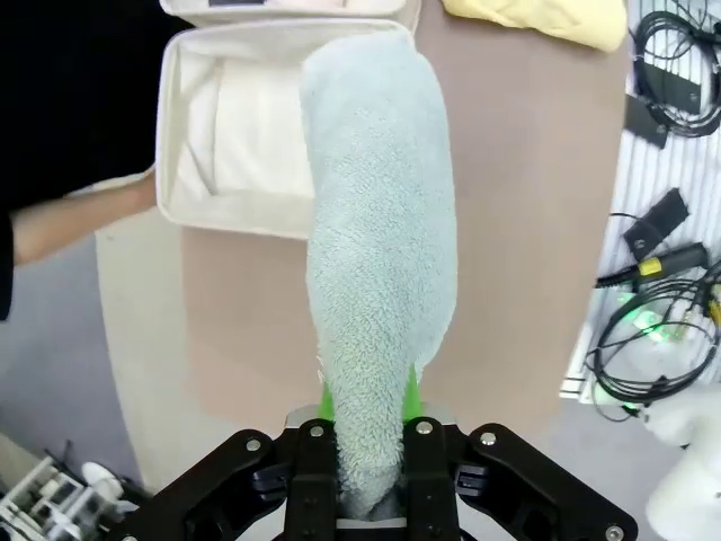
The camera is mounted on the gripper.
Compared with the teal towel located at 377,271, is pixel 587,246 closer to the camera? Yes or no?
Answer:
no
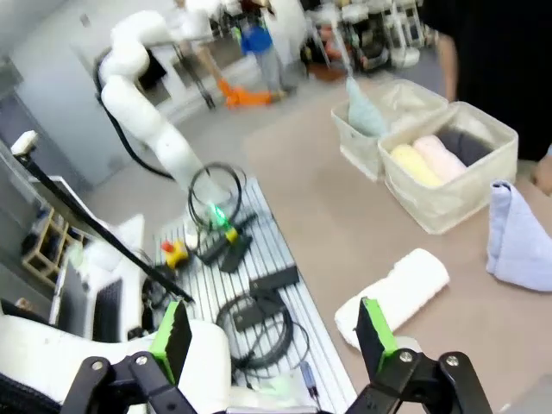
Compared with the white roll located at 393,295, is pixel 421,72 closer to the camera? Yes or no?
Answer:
no
